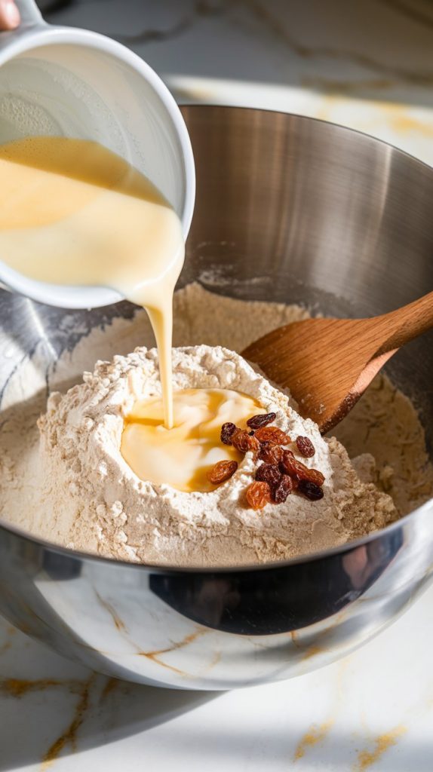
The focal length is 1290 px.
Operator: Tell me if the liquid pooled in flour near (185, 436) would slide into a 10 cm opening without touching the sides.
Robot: yes
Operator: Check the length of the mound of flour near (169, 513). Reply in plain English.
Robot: Estimated 16.6 cm.
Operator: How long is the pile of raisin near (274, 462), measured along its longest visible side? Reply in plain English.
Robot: I'd put the pile of raisin near (274, 462) at 5.5 cm.
